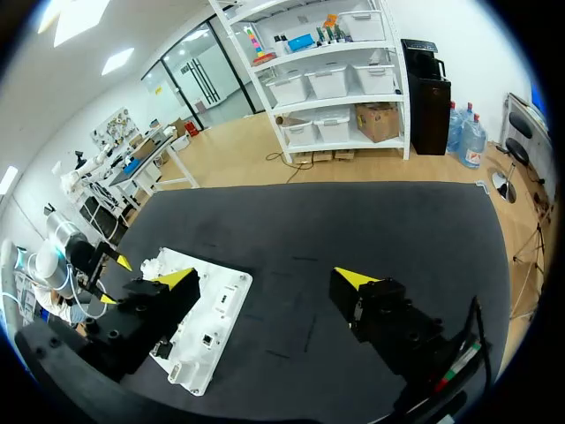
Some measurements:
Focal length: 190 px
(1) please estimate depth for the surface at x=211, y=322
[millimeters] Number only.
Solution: 258
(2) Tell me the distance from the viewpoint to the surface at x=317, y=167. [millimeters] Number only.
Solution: 1521
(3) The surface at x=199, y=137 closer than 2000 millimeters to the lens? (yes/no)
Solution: no
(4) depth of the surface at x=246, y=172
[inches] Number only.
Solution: 72.8
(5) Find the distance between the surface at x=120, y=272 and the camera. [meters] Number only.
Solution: 0.462
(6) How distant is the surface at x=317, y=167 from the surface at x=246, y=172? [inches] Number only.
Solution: 28.2
